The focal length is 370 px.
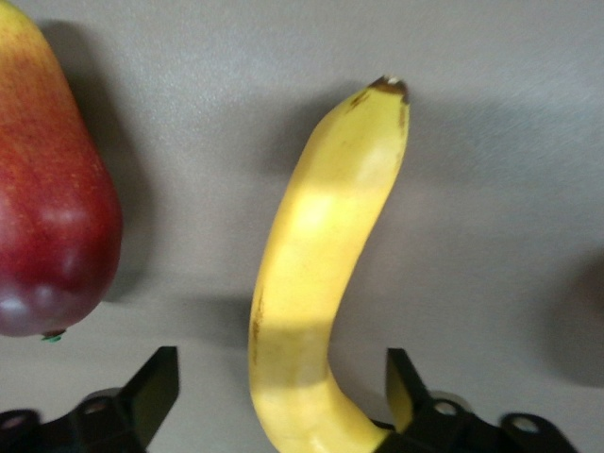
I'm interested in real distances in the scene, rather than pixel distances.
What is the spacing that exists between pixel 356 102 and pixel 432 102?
0.142 feet

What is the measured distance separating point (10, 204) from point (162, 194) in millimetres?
60

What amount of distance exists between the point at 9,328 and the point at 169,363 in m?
0.058

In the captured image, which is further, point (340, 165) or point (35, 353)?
point (35, 353)

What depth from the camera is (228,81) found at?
0.497 feet

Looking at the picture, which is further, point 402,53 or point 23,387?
point 23,387

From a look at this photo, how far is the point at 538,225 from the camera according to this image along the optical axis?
0.546ft

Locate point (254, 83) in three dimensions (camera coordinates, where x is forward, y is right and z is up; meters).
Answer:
(0.152, -0.021, 0.061)

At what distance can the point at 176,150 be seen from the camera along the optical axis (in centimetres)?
16.0

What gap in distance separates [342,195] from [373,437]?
128 millimetres

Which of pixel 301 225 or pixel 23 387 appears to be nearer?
pixel 301 225

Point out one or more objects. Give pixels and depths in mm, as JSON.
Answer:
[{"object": "banana", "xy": [321, 274], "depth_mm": 137}, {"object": "mango", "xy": [52, 189], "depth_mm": 120}]

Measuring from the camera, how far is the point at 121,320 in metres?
0.186

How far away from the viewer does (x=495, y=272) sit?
0.174 metres

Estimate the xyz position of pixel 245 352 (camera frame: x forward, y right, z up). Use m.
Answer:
(0.191, -0.031, -0.064)

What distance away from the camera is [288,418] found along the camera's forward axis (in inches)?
6.13

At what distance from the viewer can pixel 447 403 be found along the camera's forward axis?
106mm

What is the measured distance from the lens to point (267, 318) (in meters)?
0.142
